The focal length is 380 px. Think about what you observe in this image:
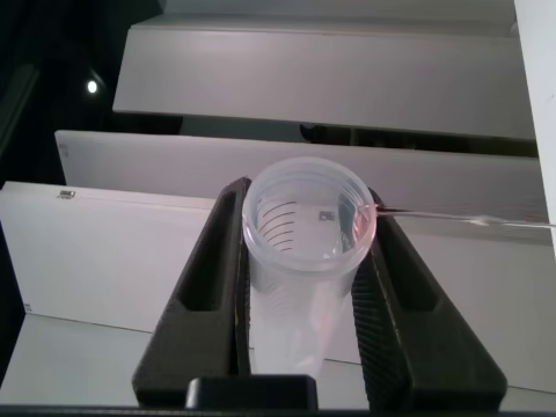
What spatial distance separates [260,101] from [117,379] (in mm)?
1126

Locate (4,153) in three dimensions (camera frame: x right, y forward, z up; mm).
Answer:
(-2036, 2663, 409)

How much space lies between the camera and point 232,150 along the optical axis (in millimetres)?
1135

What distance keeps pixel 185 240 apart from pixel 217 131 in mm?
768

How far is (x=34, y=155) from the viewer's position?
2.86 m

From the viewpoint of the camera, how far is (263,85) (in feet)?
5.09

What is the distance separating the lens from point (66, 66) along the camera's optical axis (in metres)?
2.90

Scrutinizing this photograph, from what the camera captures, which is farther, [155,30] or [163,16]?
[163,16]

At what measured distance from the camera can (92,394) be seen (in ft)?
3.42

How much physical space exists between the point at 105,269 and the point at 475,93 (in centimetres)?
146.8

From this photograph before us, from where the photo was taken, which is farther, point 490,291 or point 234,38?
point 234,38

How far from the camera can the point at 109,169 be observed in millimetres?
1206

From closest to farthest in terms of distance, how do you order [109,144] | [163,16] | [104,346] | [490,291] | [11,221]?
[490,291]
[11,221]
[104,346]
[109,144]
[163,16]

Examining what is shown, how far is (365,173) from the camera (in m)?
1.09

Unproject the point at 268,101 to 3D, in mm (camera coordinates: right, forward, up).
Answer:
(-43, 1543, 442)

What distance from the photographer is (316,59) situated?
60.78 inches

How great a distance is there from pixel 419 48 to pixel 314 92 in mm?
450

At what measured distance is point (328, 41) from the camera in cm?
154.5

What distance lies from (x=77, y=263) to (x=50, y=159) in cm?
235.7

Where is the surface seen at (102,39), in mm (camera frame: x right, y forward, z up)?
(-1398, 2893, 1341)

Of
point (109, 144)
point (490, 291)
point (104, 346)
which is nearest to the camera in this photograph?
point (490, 291)

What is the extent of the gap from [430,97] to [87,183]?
4.322 ft
